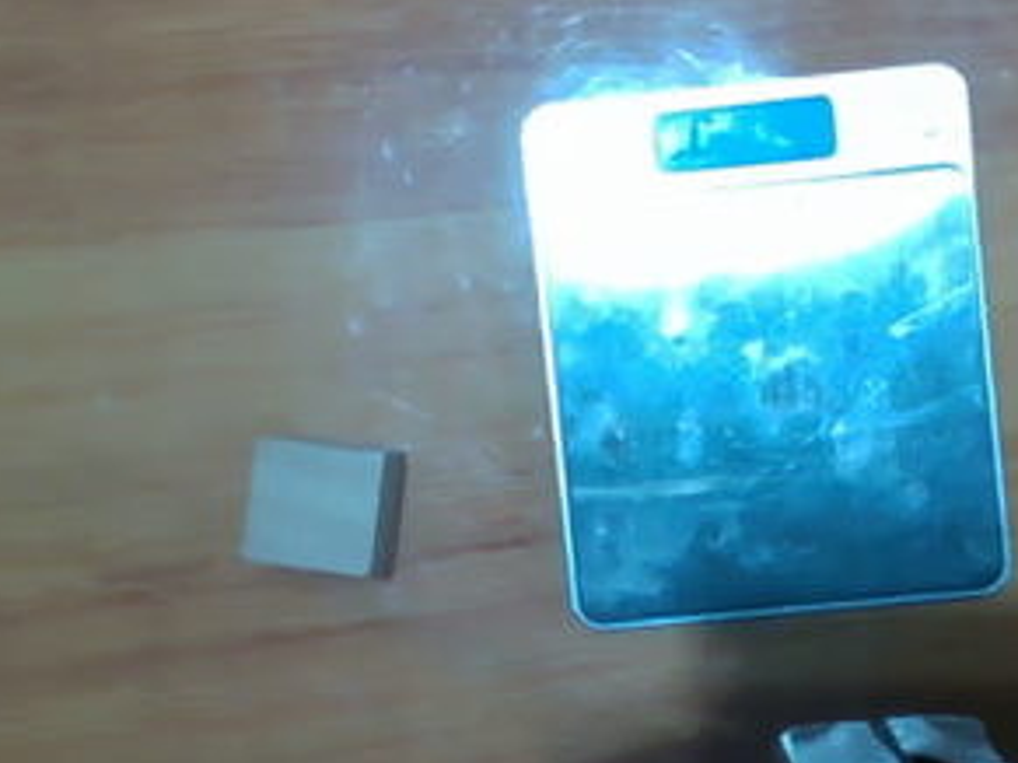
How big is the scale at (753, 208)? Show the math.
Actual size ~ 12.5 cm
Edge pixels: (741, 86), (791, 609)
Apparent size = sqrt((791 - 741)**2 + (609 - 86)**2) = 525 px
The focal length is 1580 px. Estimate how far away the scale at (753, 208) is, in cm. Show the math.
Distance from the camera = focal length * actual size / apparent size = 1580 * 12.5 / 525 = 37.6 cm
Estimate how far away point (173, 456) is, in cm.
39.2
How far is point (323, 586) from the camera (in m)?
0.392
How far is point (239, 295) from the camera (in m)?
0.391
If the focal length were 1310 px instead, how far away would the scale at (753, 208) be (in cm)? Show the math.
Distance from the camera = focal length * actual size / apparent size = 1310 * 12.5 / 525 = 31.2 cm
